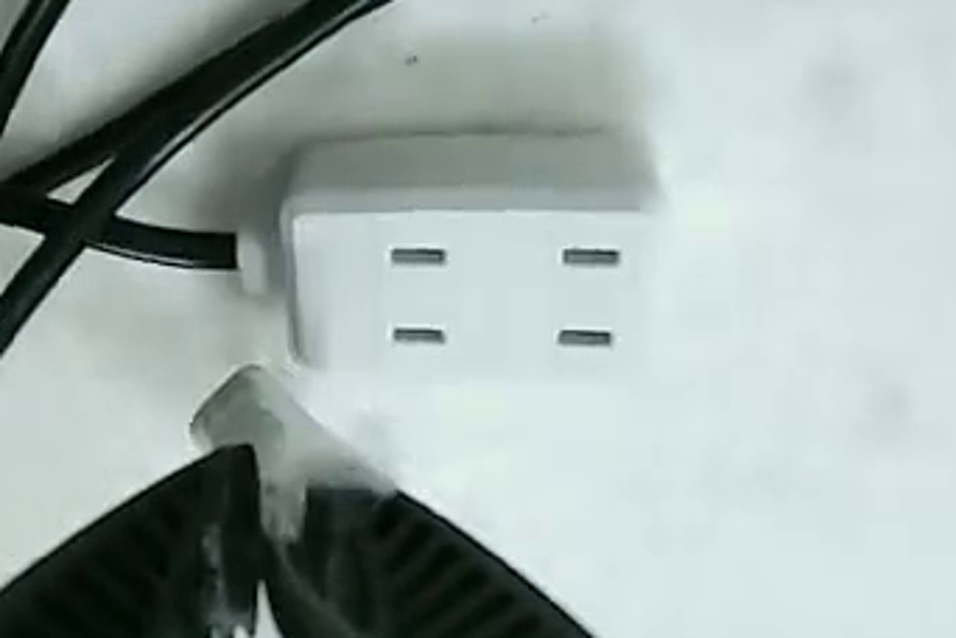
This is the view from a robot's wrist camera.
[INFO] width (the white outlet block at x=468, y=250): 3.3 cm
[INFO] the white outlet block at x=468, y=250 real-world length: 4.8 cm
